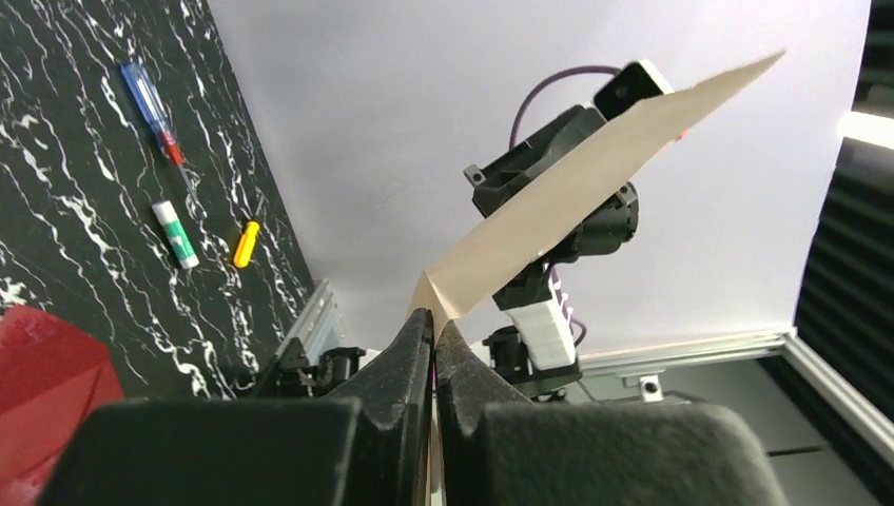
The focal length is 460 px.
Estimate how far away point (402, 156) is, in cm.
83.2
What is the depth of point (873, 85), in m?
2.06
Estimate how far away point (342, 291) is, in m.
0.98
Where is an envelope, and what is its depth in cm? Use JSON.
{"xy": [57, 373], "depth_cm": 37.9}
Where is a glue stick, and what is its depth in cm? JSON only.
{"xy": [162, 210], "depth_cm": 51.9}
